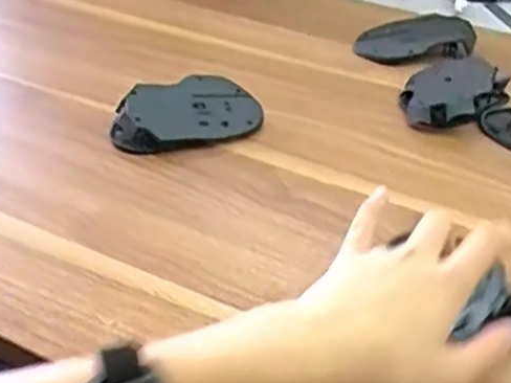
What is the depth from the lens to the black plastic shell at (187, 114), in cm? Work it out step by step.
Edges: (110, 130), (261, 105)
Real size parallel to the image plane ~ 12.5 cm
Size in pixels = sqrt((261 - 110)**2 + (130 - 105)**2) = 153 px
Focal length ~ 750 px
Depth = focal length * real size / size in pixels = 750 * 12.5 / 153 = 61.3 cm
